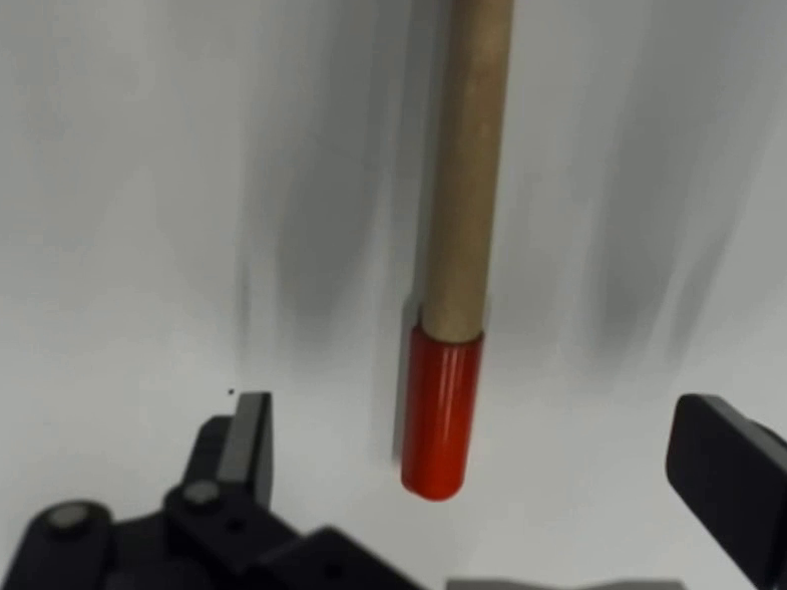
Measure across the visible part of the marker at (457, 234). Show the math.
Actual size ~ 1.4 cm
Edges: (428, 231), (491, 239)
Size in the image = sqrt((491 - 428)**2 + (239 - 231)**2) = 64 px
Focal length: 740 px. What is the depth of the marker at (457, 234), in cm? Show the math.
Depth = focal length * actual size / size in the image = 740 * 1.4 / 64 = 16.2 cm
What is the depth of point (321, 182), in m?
0.167
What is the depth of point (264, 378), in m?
0.193
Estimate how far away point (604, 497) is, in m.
0.210
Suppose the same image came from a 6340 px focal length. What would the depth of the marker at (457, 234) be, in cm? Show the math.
Depth = focal length * actual size / size in the image = 6340 * 1.4 / 64 = 138.7 cm
